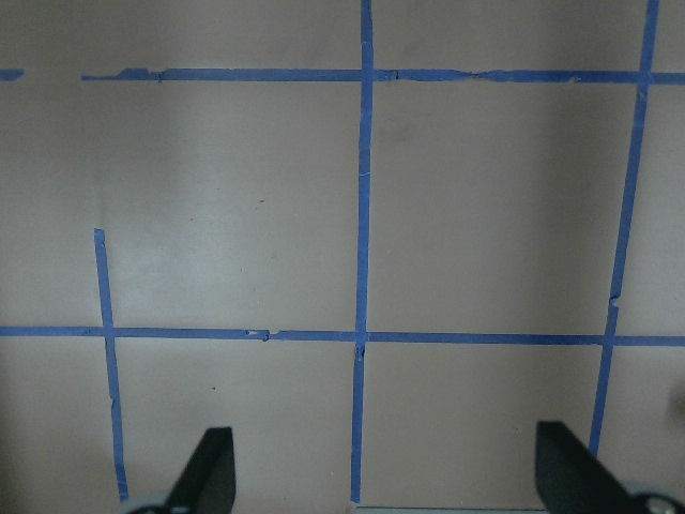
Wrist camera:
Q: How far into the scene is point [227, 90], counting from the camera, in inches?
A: 17.2 in
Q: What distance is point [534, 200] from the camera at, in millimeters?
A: 451 mm
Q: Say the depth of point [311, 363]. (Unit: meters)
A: 0.490 m
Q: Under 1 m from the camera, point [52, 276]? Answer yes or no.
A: yes
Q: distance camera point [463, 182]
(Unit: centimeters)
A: 44.9 cm
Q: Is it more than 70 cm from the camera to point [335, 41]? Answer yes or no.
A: no
